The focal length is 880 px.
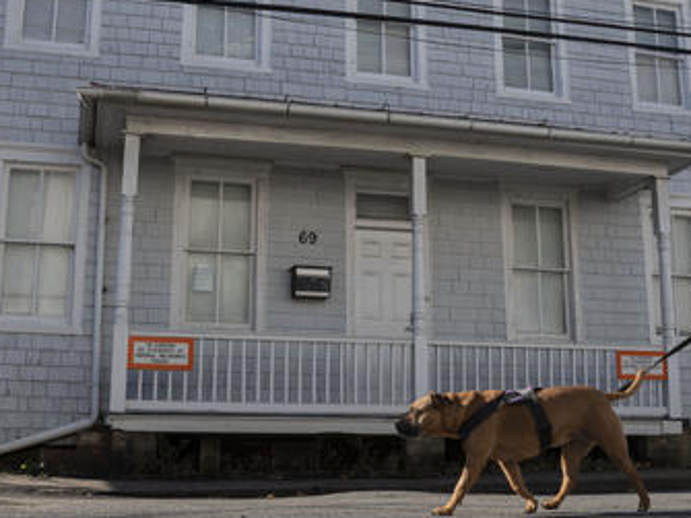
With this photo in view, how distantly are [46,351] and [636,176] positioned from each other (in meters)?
7.27

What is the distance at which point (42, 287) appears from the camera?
1006 cm

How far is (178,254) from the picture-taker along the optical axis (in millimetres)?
10369

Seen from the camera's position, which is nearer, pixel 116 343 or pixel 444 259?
pixel 116 343

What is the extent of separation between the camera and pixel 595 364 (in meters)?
10.3

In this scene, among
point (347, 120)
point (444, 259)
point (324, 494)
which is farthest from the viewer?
point (444, 259)

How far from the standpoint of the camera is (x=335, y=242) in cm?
1089

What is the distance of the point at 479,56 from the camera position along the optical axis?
12.0 m

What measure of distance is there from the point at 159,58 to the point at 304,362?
416cm

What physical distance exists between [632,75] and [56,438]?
29.8ft

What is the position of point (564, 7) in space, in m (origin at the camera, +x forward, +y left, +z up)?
(12.49, -3.09, 3.55)

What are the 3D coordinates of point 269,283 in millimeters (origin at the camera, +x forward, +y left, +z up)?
(10548, 923, -299)

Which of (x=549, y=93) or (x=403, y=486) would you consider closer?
(x=403, y=486)

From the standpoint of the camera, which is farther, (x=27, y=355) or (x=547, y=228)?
(x=547, y=228)

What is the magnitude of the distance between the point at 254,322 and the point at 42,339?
2.43 metres

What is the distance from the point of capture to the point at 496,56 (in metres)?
12.1

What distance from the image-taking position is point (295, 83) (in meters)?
11.2

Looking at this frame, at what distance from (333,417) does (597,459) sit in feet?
11.0

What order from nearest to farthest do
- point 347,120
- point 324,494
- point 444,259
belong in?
1. point 324,494
2. point 347,120
3. point 444,259

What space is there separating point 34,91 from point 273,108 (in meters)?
3.18

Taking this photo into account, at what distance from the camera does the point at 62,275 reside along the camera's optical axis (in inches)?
399

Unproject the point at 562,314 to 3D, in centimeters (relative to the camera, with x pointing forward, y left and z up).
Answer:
(1166, -286, -74)

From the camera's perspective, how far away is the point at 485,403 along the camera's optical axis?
206 inches
